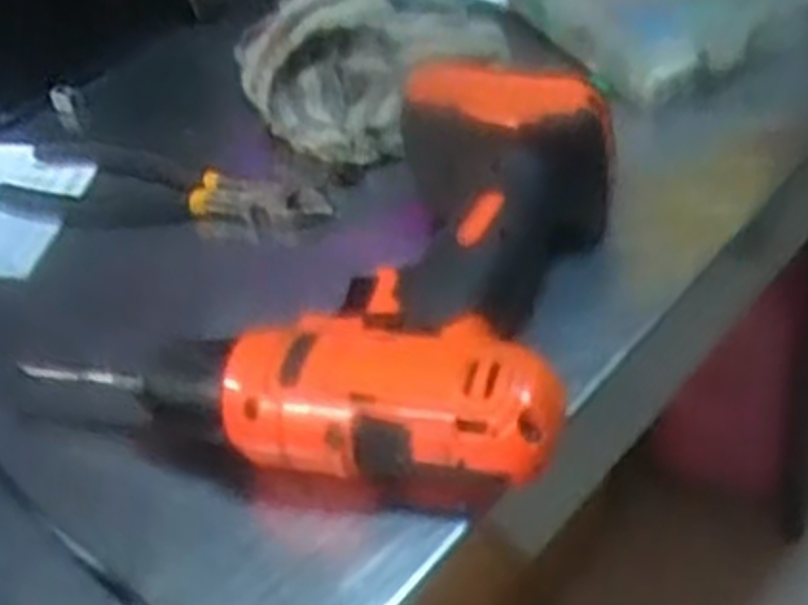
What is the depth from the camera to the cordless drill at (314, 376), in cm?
46.9
